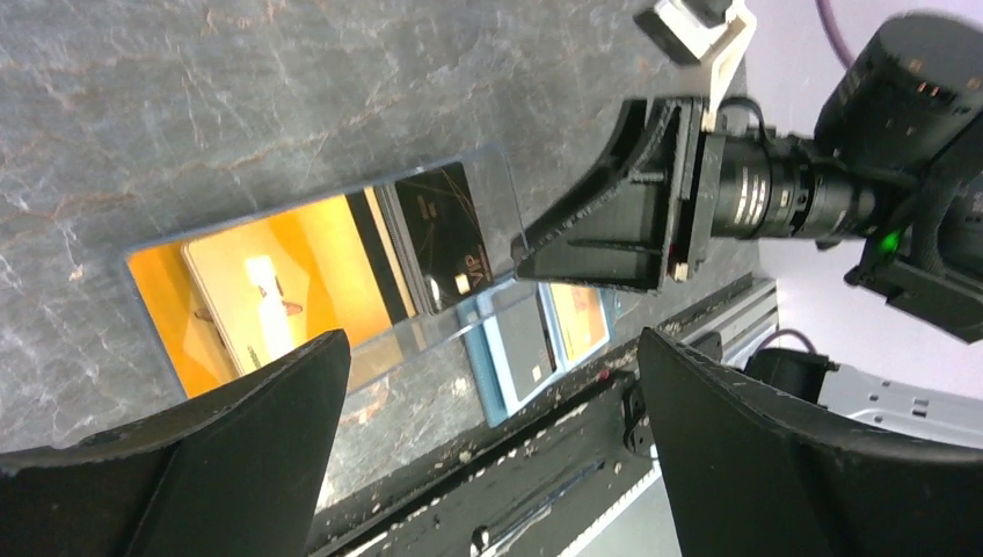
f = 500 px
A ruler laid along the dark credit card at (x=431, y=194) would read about 8.5 centimeters.
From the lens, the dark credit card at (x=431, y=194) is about 31.1 centimeters away.
